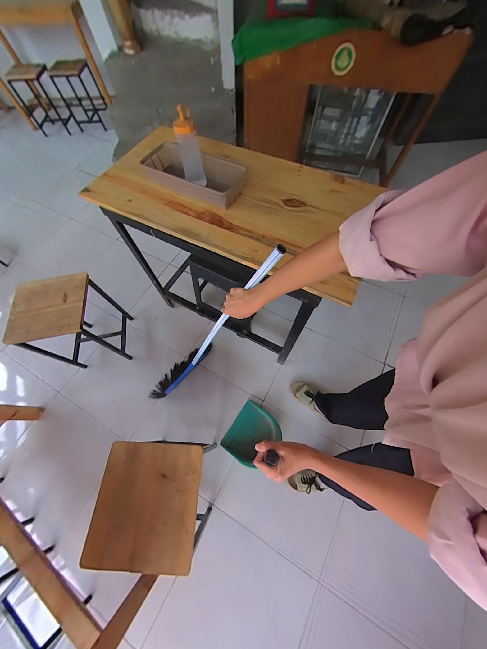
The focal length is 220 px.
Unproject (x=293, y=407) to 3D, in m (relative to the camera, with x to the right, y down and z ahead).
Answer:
(0.262, 0.432, 1.128)

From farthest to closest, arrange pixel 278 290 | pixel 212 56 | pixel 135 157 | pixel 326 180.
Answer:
1. pixel 212 56
2. pixel 135 157
3. pixel 326 180
4. pixel 278 290

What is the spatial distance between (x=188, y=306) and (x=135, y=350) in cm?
39.0

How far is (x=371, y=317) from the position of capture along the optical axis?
4.016 ft

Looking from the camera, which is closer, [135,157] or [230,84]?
[135,157]

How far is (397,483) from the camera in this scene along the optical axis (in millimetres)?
316

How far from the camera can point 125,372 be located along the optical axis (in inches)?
46.74

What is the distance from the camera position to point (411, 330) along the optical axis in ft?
3.93

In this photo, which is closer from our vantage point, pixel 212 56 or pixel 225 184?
pixel 225 184

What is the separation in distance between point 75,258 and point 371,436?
86.94 inches

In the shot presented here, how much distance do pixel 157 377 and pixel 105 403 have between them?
270 mm

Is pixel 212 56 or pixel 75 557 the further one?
pixel 212 56

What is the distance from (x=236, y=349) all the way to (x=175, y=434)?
0.51 metres

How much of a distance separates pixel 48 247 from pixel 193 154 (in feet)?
5.25

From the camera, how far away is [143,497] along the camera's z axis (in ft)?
2.06

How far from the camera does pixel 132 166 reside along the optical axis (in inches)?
32.61

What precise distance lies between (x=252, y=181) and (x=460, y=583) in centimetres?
97.4

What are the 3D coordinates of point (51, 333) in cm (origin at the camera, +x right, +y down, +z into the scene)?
(-74.3, 3.5, 83.8)

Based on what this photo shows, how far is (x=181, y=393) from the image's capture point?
1099mm

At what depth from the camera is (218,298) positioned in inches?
51.85

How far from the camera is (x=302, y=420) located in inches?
43.09

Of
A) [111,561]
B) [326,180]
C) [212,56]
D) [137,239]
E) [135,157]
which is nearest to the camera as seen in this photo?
[111,561]

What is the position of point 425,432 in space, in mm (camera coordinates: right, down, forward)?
(307, 182, 366)
